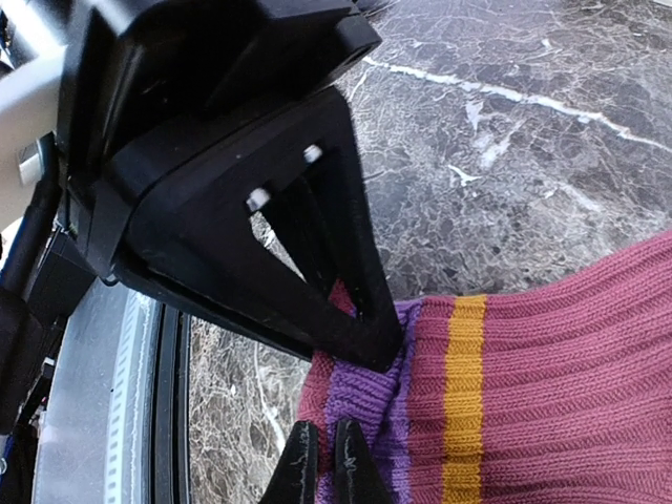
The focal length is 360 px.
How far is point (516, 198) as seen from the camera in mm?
110

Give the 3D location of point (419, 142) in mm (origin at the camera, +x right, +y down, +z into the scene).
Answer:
(43, -51, 157)

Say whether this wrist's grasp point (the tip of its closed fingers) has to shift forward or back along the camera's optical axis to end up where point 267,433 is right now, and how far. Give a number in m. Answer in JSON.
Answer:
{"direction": "forward", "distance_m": 0.040}

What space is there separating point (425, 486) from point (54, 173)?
0.378ft

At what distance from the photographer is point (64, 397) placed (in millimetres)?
377

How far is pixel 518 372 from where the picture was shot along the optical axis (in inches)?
3.10

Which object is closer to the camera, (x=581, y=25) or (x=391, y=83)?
(x=581, y=25)

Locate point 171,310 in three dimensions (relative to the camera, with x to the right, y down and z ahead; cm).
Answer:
(-11.5, 4.3, 24.9)

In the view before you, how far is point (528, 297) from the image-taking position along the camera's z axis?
8.6 centimetres

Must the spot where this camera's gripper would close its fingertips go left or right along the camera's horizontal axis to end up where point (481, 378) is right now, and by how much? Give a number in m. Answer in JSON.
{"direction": "right", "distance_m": 0.040}

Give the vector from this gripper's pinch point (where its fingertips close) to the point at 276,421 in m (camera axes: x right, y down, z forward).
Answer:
(-0.020, 0.016, 0.040)

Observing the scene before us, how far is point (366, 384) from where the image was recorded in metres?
0.093

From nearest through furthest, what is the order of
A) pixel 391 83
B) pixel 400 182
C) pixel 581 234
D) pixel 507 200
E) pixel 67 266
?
pixel 581 234 < pixel 507 200 < pixel 400 182 < pixel 391 83 < pixel 67 266

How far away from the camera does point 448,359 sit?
0.298 feet

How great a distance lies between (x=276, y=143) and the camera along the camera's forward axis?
69 mm

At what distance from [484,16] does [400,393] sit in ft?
0.692

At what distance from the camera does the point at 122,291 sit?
355 millimetres

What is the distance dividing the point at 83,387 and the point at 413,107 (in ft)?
1.383

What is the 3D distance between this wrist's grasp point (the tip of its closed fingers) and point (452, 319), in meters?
0.048

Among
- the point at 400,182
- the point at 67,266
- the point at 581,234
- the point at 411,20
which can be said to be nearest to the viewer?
the point at 581,234

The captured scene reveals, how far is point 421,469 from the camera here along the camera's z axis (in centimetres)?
8.0

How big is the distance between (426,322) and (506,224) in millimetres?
44

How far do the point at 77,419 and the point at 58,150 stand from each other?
1.244 feet

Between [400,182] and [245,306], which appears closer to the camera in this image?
[245,306]

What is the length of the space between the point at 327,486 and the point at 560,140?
134mm

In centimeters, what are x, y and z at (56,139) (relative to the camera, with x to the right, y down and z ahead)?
(-5.6, -2.4, 5.8)
